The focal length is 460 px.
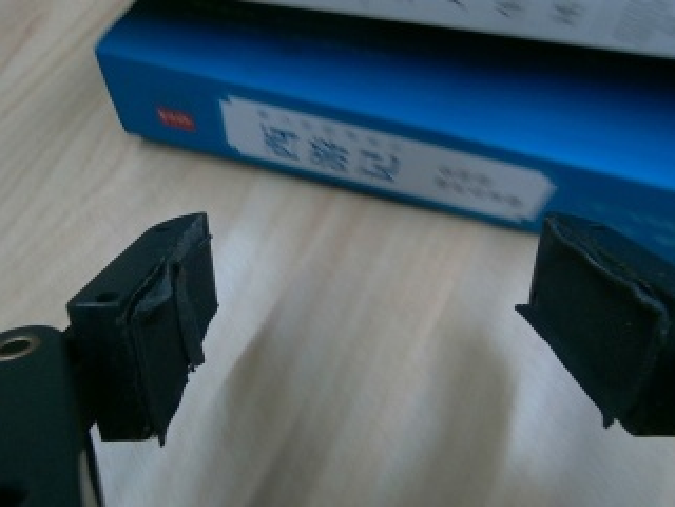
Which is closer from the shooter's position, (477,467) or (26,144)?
(477,467)

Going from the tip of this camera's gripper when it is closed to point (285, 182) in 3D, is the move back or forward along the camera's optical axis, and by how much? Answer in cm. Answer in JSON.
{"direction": "forward", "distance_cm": 2.9}

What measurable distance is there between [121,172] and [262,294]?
0.200 ft

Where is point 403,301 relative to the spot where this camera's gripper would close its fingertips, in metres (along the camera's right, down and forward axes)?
(0.011, 0.017, 0.011)

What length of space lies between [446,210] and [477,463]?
0.210ft

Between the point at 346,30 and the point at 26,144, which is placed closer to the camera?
the point at 346,30

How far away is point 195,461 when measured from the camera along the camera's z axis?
0.103 meters

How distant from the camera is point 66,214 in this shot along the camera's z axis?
13.2 cm

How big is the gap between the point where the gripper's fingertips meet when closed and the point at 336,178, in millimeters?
28

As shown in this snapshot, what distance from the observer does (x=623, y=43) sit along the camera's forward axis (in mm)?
88

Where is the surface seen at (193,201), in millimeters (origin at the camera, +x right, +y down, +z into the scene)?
(-42, -15, 134)

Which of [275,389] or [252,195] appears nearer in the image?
[275,389]

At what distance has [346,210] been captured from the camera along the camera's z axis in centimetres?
13.2

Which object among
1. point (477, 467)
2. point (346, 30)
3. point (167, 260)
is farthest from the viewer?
point (346, 30)

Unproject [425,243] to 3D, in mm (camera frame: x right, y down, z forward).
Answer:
(24, -3, 126)

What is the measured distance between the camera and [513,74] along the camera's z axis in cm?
11.5

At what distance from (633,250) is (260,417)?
0.084 m

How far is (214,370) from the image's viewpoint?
11.2 cm

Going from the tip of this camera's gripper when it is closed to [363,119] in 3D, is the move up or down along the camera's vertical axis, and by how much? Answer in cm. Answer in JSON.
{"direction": "up", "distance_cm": 2.8}

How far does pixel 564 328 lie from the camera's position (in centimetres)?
8.5

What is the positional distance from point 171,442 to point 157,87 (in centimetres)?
8.8

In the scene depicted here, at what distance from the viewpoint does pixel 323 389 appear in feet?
0.359

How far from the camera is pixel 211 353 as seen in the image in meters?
0.113

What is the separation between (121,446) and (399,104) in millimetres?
103

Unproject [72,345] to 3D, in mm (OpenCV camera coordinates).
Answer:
(-39, 14, 68)

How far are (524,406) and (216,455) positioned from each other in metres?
0.072

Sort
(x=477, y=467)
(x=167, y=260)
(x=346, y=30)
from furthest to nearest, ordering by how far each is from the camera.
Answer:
1. (x=346, y=30)
2. (x=477, y=467)
3. (x=167, y=260)
